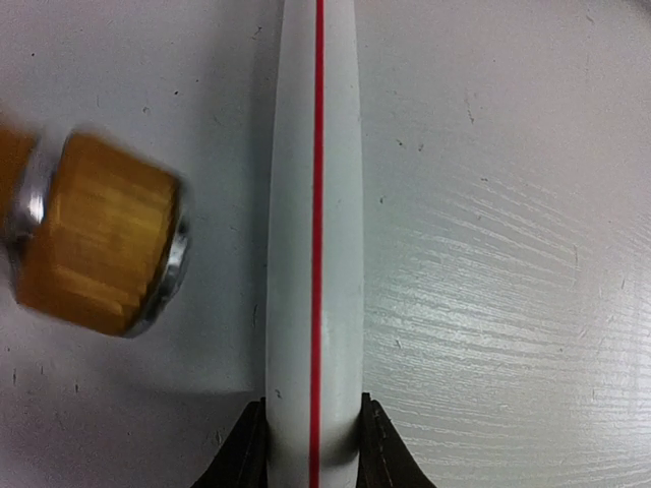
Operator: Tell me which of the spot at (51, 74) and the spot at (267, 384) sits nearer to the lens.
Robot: spot at (267, 384)
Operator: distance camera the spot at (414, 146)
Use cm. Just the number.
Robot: 11.1
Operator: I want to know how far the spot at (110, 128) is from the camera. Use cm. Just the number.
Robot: 11.0
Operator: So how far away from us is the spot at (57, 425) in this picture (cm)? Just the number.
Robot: 9.1
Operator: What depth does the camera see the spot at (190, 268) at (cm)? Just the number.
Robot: 10.3
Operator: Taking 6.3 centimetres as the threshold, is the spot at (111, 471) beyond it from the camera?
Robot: Yes
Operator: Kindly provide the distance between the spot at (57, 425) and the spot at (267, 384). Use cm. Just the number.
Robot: 8.8
